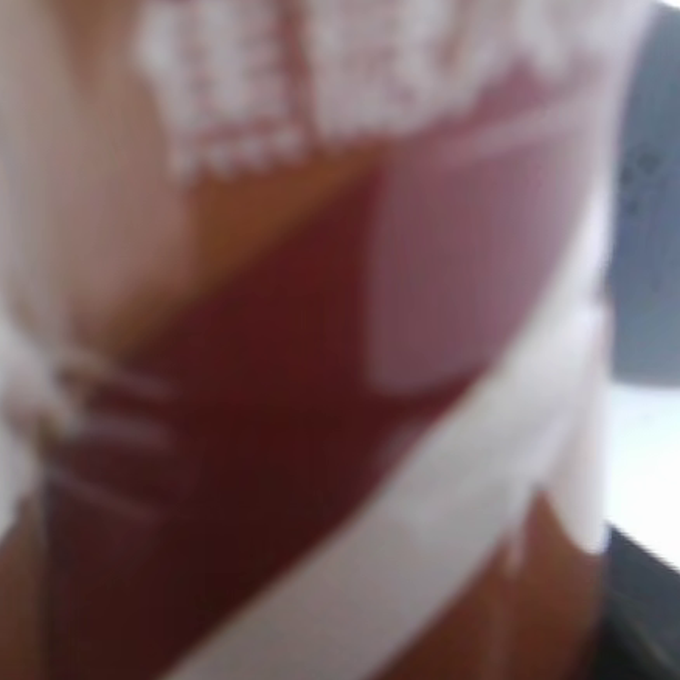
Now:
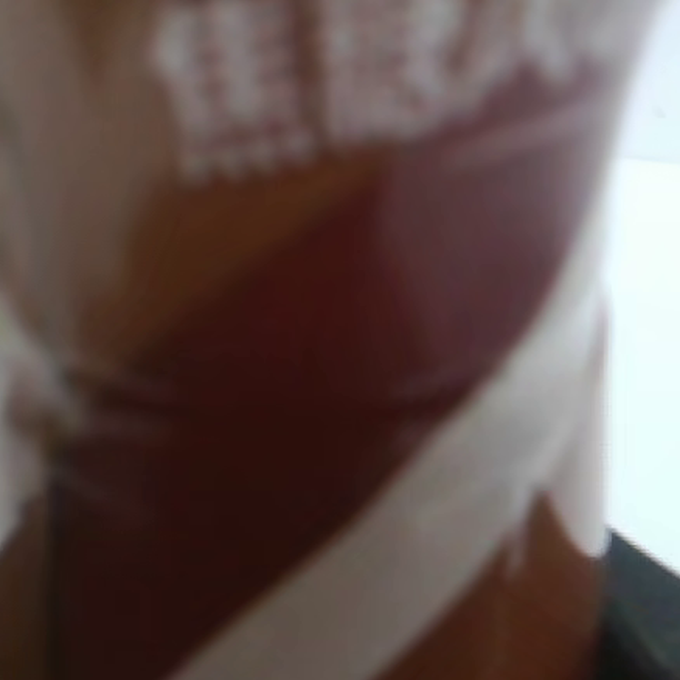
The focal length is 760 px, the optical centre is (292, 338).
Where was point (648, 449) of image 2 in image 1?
out of view
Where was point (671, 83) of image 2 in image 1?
out of view
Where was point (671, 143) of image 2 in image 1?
out of view
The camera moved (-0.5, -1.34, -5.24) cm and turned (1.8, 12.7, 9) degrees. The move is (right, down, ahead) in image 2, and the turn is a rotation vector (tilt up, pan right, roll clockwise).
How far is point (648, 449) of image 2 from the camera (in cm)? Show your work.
Match in image 1: out of view, so can't triangulate
Depth ≈ 22.8 cm
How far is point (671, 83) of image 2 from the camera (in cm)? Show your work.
Match in image 1: out of view, so can't triangulate
Depth ≈ 32.8 cm
